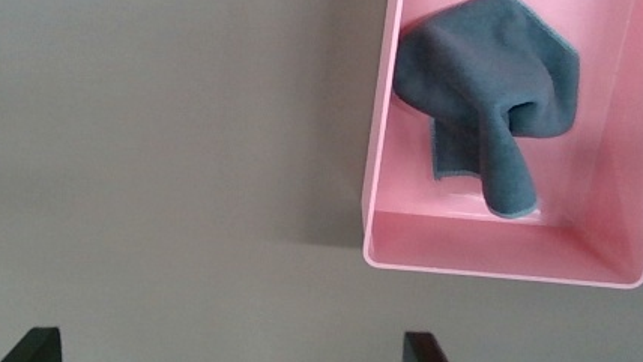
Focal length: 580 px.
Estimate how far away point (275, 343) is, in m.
0.625
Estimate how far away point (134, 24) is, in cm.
53.8
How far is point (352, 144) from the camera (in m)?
0.566
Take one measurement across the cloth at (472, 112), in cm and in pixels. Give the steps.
Actual size ~ 17.3 cm
Edge pixels: (444, 176), (521, 2)
Size in the image = sqrt((521 - 444)**2 + (176 - 2)**2) = 190 px
